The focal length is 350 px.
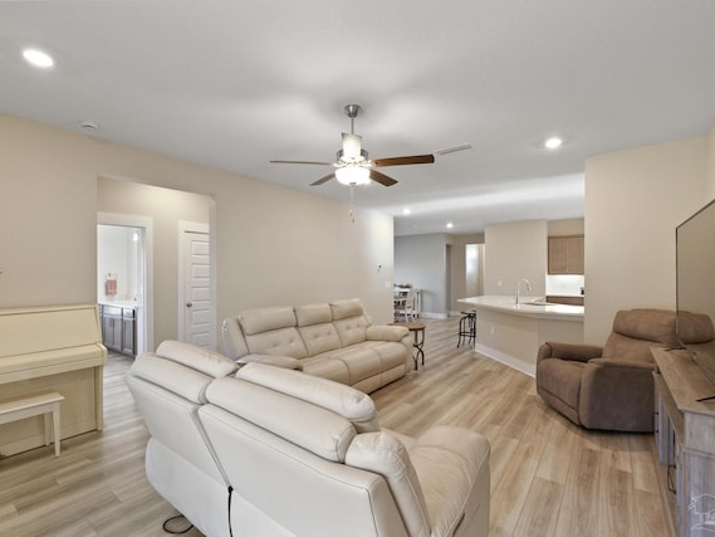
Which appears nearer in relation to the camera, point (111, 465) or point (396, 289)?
point (111, 465)

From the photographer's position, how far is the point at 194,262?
549cm

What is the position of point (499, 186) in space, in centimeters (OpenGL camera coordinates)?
(202, 117, -496)

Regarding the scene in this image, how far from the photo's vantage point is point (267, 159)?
12.5ft

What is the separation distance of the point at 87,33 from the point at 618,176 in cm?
443

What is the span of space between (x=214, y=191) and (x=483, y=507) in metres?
4.00

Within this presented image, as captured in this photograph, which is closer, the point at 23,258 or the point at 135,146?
the point at 23,258

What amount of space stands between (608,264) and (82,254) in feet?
16.8

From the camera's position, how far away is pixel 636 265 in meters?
3.45

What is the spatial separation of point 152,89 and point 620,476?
164 inches

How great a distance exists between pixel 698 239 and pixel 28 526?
4.11 meters

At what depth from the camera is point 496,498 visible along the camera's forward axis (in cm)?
218

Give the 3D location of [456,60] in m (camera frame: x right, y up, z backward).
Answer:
(0.58, 1.21, -2.02)

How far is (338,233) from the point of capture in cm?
610

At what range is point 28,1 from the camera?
159 centimetres

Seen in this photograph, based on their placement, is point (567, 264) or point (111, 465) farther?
point (567, 264)

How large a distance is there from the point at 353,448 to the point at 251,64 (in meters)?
2.13

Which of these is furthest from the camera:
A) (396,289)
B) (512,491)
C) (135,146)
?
(396,289)

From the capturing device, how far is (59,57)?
1990 millimetres

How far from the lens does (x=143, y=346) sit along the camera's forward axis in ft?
16.2

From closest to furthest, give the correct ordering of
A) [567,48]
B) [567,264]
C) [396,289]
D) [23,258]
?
[567,48] → [23,258] → [567,264] → [396,289]

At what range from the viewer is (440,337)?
7.48 meters

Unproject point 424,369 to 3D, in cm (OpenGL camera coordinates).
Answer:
(98, -148, -512)
